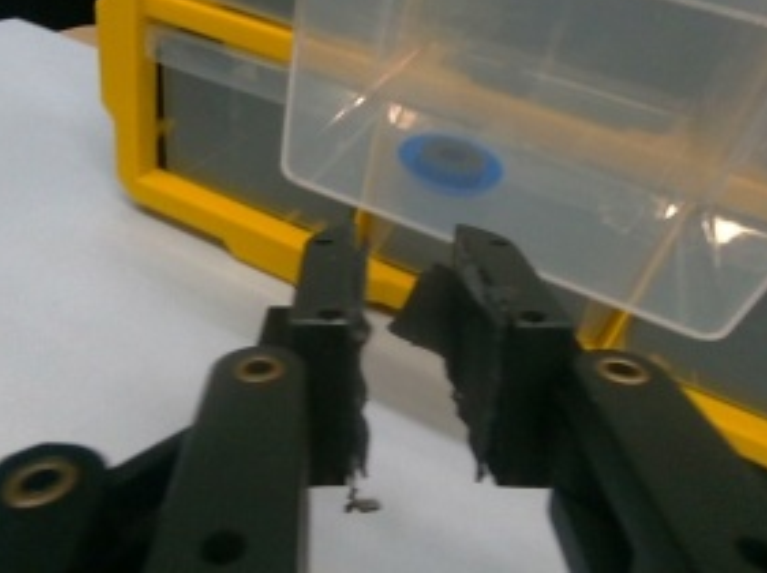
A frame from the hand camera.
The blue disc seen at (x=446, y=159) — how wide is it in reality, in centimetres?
1.3
